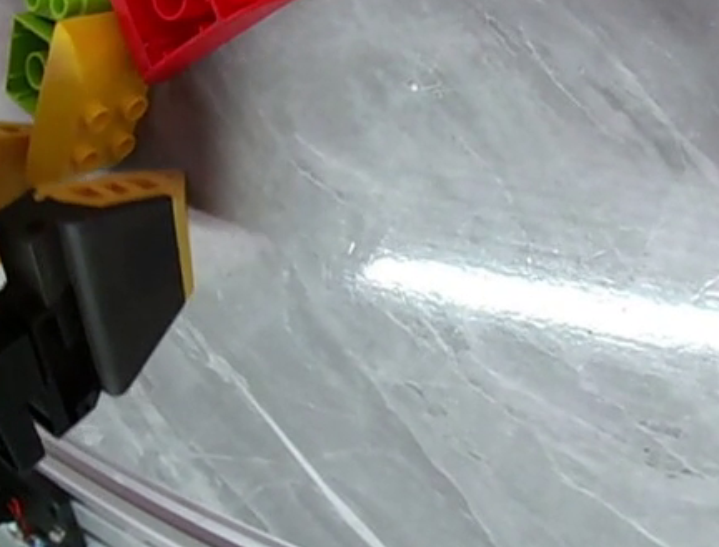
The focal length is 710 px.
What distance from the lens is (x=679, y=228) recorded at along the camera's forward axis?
0.15m

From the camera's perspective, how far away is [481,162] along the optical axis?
0.17 meters

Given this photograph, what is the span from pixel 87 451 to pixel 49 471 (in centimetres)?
6.6

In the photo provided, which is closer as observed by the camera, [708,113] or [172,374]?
[708,113]

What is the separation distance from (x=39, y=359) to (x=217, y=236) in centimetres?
7.8

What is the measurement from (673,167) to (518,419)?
0.276ft

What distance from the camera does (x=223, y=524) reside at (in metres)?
0.30

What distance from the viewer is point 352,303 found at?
20.6 centimetres

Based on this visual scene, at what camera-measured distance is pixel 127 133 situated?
0.22 meters

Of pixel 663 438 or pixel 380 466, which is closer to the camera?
pixel 663 438

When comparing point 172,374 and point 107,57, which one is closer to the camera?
point 107,57

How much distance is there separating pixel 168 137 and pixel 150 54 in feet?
0.14

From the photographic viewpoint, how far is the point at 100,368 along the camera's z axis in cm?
18.4

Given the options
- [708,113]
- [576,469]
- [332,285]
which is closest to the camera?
[708,113]

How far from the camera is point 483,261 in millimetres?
178

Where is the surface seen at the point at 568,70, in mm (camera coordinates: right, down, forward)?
(46, -45, 148)

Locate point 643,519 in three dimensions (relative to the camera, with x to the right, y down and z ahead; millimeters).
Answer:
(81, 72, 182)

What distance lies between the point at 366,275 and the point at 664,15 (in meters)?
0.11

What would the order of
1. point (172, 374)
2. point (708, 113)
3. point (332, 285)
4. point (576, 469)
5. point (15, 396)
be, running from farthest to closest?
point (172, 374) > point (332, 285) > point (576, 469) > point (15, 396) > point (708, 113)

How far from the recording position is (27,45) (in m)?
0.21

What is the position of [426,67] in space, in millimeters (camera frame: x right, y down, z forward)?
(16, -50, 165)

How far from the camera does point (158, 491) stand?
1.041ft
